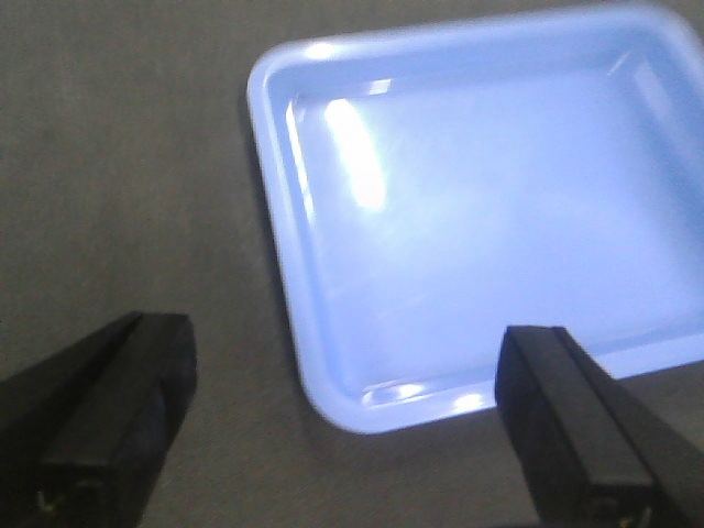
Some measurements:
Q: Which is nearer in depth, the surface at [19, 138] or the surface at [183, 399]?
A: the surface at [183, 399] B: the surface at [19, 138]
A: A
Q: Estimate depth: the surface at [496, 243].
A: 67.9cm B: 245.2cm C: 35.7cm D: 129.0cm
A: C
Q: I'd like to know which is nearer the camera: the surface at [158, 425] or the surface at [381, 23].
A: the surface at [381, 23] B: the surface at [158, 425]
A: B
